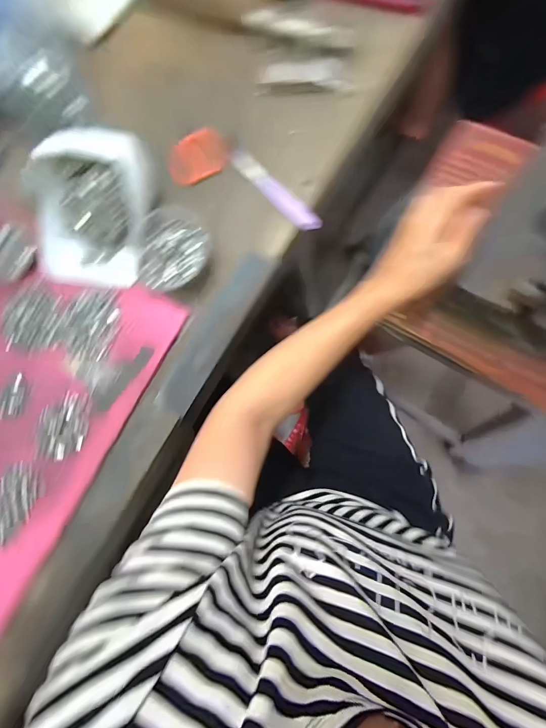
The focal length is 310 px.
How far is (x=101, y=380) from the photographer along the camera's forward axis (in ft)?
1.45

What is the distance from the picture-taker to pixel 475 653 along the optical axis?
0.21 metres

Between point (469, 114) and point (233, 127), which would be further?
point (469, 114)

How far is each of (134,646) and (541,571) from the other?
1.25m

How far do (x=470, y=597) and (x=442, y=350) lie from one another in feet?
0.95

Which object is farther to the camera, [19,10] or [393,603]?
[19,10]

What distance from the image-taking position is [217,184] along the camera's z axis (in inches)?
17.25

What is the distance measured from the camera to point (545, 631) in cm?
88.9

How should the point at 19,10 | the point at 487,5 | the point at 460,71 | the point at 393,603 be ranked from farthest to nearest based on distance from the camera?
the point at 460,71
the point at 487,5
the point at 19,10
the point at 393,603

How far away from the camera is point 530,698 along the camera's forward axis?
0.19 m

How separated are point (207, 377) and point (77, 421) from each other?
0.638ft

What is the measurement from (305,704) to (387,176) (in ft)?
4.06

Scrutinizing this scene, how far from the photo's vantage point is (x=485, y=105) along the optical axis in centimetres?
95.6

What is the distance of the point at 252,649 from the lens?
180 millimetres

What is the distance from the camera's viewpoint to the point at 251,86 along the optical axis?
0.45 metres

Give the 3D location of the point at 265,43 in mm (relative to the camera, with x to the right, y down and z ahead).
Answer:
(-10, -444, 431)

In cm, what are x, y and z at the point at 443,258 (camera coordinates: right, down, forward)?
(18.0, -11.2, 33.0)

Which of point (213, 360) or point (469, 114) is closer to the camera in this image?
point (213, 360)

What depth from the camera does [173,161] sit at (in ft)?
1.47

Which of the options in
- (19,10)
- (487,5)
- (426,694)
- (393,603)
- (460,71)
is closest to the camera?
(426,694)

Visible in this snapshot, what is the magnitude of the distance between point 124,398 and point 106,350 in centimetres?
7.2

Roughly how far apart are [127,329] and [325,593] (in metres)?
0.39

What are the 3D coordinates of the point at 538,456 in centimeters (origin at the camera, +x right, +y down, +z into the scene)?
(81.6, 28.3, 95.6)
